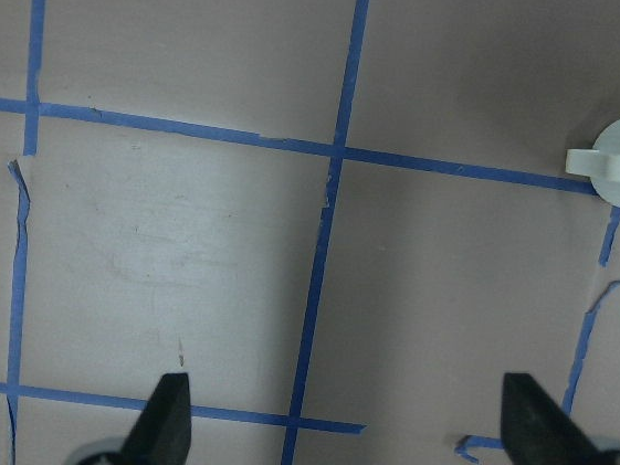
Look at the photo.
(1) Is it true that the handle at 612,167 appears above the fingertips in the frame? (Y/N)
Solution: Y
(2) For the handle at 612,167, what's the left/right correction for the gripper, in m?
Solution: right by 0.20 m
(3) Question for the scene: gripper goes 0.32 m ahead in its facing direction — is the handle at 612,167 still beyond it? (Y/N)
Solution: N
